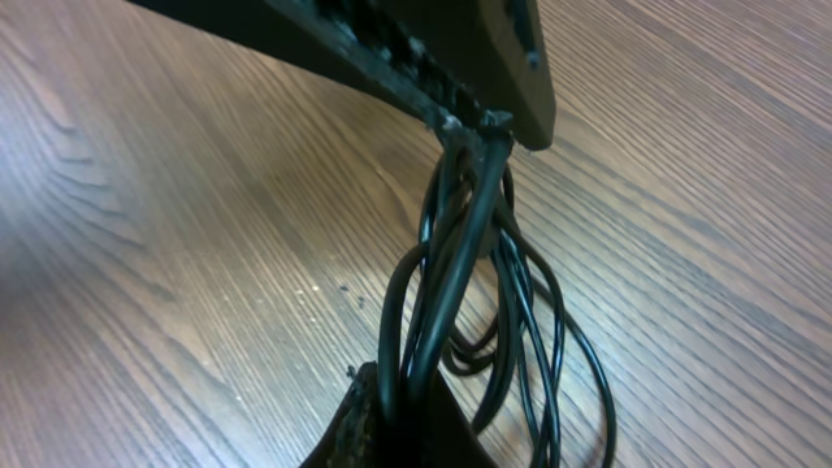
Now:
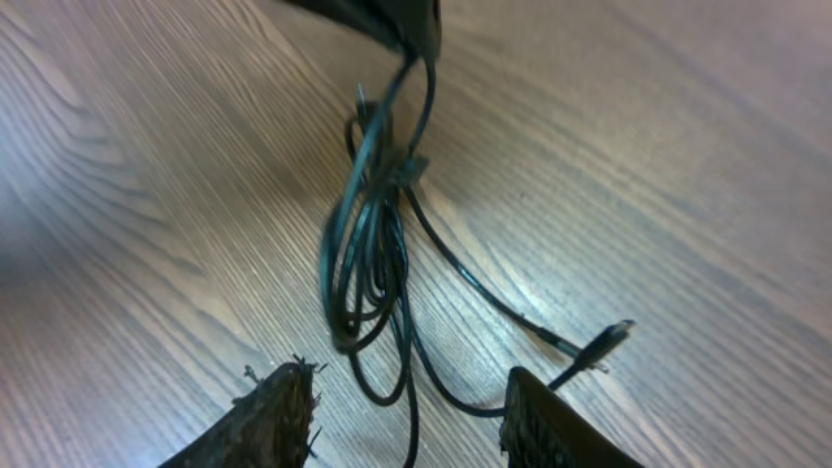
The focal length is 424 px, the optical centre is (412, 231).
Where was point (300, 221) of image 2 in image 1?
[276, 244]
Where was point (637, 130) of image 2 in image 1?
[650, 140]
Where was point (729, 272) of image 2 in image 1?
[762, 307]
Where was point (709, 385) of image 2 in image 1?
[736, 445]
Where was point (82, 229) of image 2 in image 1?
[63, 252]
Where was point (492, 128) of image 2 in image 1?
hidden
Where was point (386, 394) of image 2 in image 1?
hidden
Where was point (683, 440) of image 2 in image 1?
out of view
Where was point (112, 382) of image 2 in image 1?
[79, 413]
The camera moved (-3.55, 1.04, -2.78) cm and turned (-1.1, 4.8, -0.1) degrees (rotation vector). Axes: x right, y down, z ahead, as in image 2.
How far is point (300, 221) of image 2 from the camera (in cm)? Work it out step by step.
Same point in image 1: (276, 244)
Lens distortion: small
Without the rotation = (276, 244) rotated by (1.1, -4.8, 0.1) degrees = (236, 236)
Shift in x = 236 - 300 = -64 px
Pixels from centre = 236 - 412 = -176 px
Depth = (focal length * move right - pixels from centre * move ahead) / shift = (424 * (-3.55) - (-176) * (-2.78)) / (-64) = (-1505.2 - 489.28) / (-64) = -1994.48 / (-64) = 31.2 cm
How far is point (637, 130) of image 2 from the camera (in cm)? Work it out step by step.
Same point in image 1: (650, 140)
Lens distortion: small
Without the rotation = (650, 140) rotated by (1.1, -4.8, 0.1) degrees = (606, 136)
Shift in x = 606 - 637 = -31 px
Pixels from centre = 606 - 412 = 194 px
Depth = (focal length * move right - pixels from centre * move ahead) / shift = (424 * (-3.55) - 194 * (-2.78)) / (-31) = (-1505.2 - (-539.32)) / (-31) = -965.88 / (-31) = 31.2 cm
